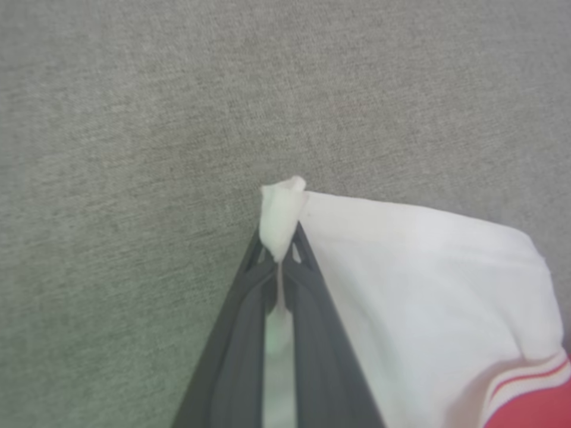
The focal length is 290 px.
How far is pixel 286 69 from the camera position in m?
0.13

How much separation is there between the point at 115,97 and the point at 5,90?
1.61 inches

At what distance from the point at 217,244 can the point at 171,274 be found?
20 millimetres

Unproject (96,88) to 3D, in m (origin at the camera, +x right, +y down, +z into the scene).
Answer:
(-0.075, -0.050, 0.114)

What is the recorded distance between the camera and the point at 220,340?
0.06 metres

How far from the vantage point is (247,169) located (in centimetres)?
12.0

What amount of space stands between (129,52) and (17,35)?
0.147ft

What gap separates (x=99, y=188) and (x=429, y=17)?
175 mm

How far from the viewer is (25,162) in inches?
4.18

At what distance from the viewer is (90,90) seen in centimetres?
11.3

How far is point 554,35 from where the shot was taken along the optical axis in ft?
0.52

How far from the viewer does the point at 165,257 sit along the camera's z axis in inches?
4.37

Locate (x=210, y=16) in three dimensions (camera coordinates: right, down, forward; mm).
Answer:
(-33, -88, 126)

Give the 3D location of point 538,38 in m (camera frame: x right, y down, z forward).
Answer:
(0.146, -0.101, 0.156)

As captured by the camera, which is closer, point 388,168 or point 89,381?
point 89,381

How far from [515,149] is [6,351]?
234 millimetres

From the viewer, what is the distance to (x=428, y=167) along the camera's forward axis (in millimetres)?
134

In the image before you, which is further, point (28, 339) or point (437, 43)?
point (437, 43)

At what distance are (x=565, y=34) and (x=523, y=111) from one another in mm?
70

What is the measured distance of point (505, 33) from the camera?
15.2 cm
